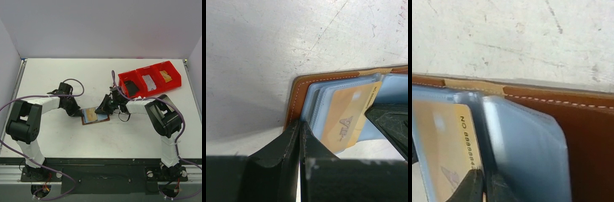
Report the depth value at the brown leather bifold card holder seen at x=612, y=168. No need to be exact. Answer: From the look of it, the brown leather bifold card holder seen at x=612, y=168 is 10 cm from the camera.
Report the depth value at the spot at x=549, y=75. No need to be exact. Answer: From the look of it, the spot at x=549, y=75 is 12 cm from the camera.
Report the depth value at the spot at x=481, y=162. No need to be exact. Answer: From the look of it, the spot at x=481, y=162 is 14 cm from the camera.
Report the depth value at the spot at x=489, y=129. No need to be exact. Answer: From the look of it, the spot at x=489, y=129 is 14 cm from the camera.
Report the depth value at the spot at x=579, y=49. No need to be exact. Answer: From the look of it, the spot at x=579, y=49 is 10 cm from the camera.
